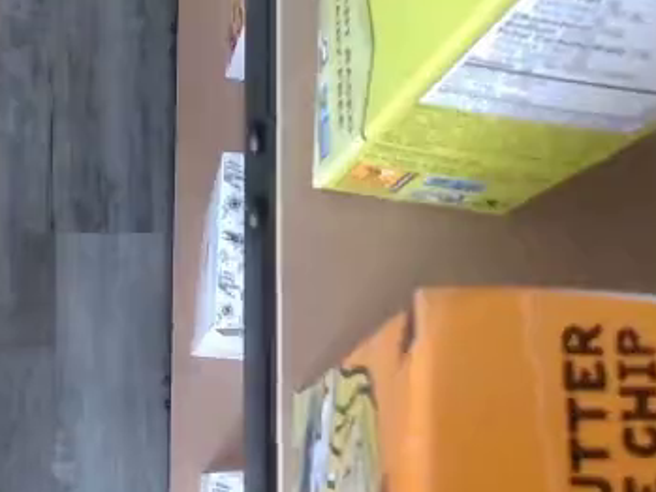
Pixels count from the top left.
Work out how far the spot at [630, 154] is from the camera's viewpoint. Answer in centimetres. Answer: ~28.8 cm
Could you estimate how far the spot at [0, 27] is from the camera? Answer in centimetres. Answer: ~100.5 cm
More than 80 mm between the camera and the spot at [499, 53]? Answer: yep
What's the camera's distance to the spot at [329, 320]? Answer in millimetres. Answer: ~267 mm
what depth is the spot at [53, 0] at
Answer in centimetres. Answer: ~101.8 cm
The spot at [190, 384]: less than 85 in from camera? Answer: yep
